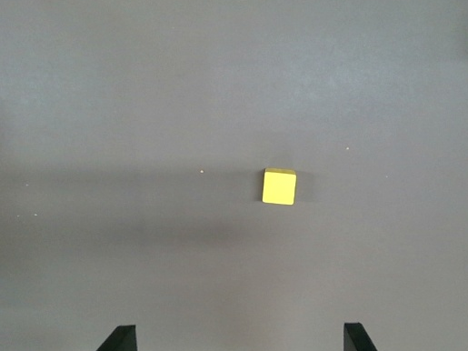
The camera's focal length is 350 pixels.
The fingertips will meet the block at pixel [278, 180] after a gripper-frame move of 3.7 centimeters to the right, 4.8 centimeters up and 39.6 centimeters forward.
